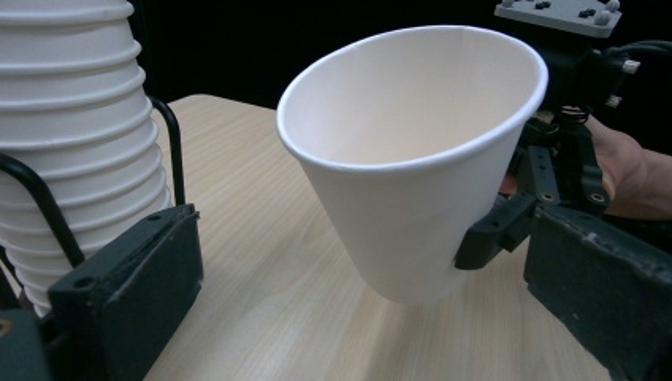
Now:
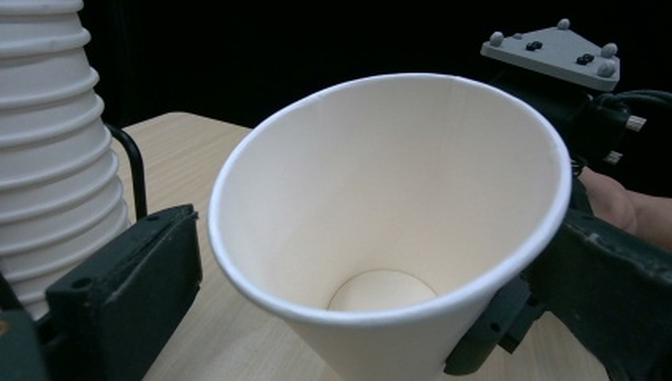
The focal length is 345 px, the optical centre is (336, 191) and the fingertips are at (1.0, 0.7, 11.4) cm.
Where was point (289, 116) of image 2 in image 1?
[331, 63]
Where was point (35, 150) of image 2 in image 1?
[91, 111]
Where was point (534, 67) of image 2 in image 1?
[540, 22]
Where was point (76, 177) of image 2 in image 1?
[124, 139]
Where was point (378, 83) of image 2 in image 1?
[405, 34]
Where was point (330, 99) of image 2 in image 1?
[366, 48]
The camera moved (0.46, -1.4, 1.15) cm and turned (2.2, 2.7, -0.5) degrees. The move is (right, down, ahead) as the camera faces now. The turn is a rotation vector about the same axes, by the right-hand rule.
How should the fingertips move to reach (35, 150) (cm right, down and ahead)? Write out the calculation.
In image 1: (91, 111)
Lens distortion: small
With the camera's turn undone = (91, 111) rotated by (-2.2, -2.7, 0.5) degrees = (69, 120)
Parallax in x = 69 − 35 = 34 px
Pixels from centre = 69 − 336 = -267 px
Depth = (focal length × move right − pixels from centre × move ahead) / parallax = (345 × 0.46 − (-267) × 1.15) / 34 = (158.7 − (-307.05)) / 34 = 465.75 / 34 = 13.7 cm
Right of the camera = (x − centre x) × depth / focal length = (35 − 336) × 13.7 / 345 = -12.0 cm
Down from the camera = (y − centre y) × depth / focal length = (150 − 191) × 13.7 / 345 = -1.6 cm
From the fingertips = (right, down, depth) − fingertips = (-12.0, -1.6, 13.7) − (1.0, 0.7, 11.4) = (-13.0, -2.3, 2.3) cm
Is that point where the fingertips would close? no
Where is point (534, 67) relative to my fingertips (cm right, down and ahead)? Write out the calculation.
In image 1: (540, 22)
Lens distortion: small
With the camera's turn undone = (540, 22) rotated by (-2.2, -2.7, 0.5) degrees = (517, 44)
Parallax in y = 44 − 67 = -23 px
Pixels from centre = 44 − 191 = -147 px
Depth = (focal length × move down − pixels from centre × move ahead) / parallax = (345 × (-1.4) − (-147) × 1.15) / (-23) = (-483 − (-169.05)) / (-23) = -313.95 / (-23) = 13.7 cm
Right of the camera ≈ 8.0 cm
Down from the camera ≈ -5.0 cm
From the fingertips = (right, down, depth) − fingertips = (8.0, -5.0, 13.7) − (1.0, 0.7, 11.4) = (7.0, -5.7, 2.3) cm
Is that point where the fingertips would close? no
